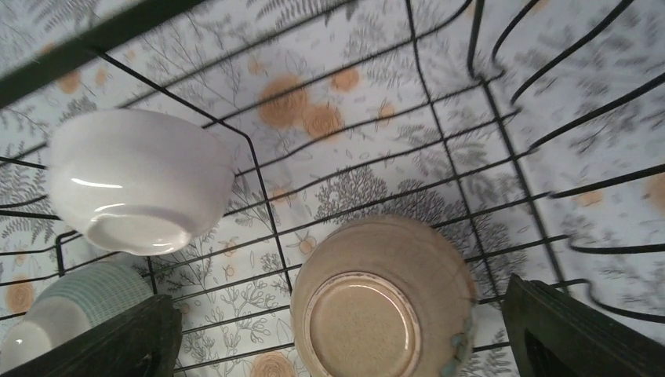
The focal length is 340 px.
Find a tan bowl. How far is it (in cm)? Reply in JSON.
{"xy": [384, 296], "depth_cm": 16.0}
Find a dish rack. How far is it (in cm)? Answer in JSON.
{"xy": [132, 23], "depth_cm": 13.7}
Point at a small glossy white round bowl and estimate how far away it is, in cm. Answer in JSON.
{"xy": [142, 166], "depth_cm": 18.0}
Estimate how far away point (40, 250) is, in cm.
34.4
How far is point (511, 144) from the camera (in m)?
0.231
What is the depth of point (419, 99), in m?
0.251
